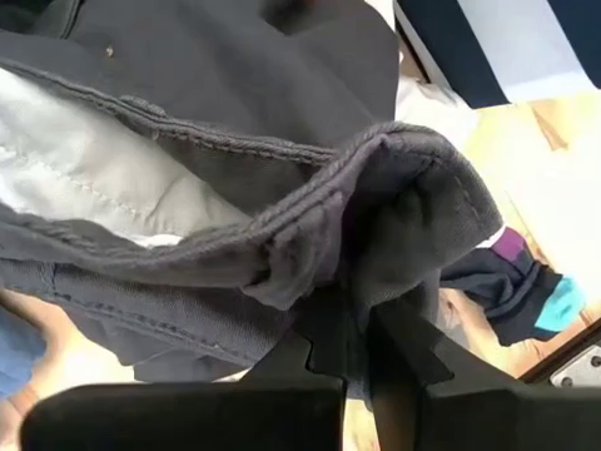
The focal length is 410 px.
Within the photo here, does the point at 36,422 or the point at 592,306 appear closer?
the point at 36,422

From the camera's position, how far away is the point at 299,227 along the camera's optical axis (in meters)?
0.082

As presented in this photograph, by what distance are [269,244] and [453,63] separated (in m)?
0.223

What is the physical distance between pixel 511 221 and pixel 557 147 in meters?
0.066

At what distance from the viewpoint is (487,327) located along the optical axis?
303 mm

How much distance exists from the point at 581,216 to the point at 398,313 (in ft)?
1.005

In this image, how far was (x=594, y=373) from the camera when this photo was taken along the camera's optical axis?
0.295 meters

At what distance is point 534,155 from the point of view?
11.93 inches

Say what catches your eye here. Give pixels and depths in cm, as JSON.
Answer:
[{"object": "dark grey garment", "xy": [396, 238], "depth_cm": 9.4}]

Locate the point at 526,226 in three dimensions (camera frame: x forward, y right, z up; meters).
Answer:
(0.311, 0.178, 0.000)

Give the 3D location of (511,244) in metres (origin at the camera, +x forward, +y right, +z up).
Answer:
(0.286, 0.152, -0.014)

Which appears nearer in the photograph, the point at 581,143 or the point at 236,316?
the point at 236,316

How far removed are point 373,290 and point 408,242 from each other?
14mm

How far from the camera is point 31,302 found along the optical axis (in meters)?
0.293

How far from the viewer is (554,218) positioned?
310 millimetres

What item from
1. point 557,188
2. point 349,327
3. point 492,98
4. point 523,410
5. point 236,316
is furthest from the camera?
point 557,188

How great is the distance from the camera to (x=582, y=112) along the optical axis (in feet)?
0.989

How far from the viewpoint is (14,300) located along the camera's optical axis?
11.52 inches
